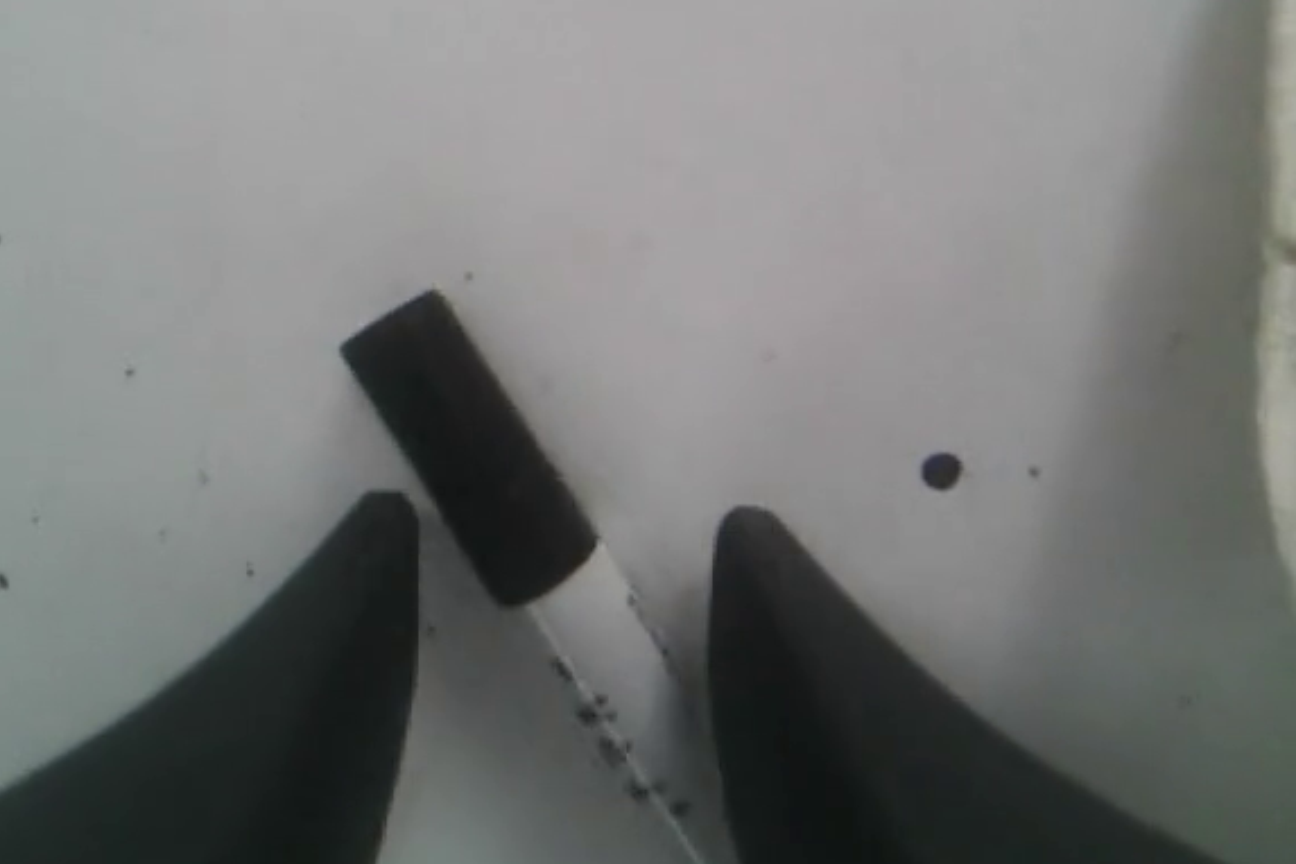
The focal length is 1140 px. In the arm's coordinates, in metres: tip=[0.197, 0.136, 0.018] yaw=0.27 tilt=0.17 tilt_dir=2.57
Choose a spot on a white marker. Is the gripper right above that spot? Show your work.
White marker: at (595, 666)
Going straight down, the gripper lands at: (566, 592)
Gap right in the picture: about 0.004 m
Gap up in the picture: about -0.008 m
Picture right, in the arm's axes = (cos(yaw), sin(yaw)) = (cos(0.27), sin(0.27)) = (0.964, 0.267)
Picture up, in the arm's axes = (-sin(yaw), cos(yaw)) = (-0.267, 0.964)
Move = gap right * picture right + gap up * picture up = 0.004 * (0.964, 0.267) + (-0.008) * (-0.267, 0.964) = (0.006, -0.007) m
Goal = tip + move = (0.197, 0.136) + (0.006, -0.007) = (0.203, 0.129) m
Length of the move = sqrt(0.006^2 + (-0.007)^2) = 0.009 m
Lined up (within 0.02 m)? 0.009 < 0.02, so yes
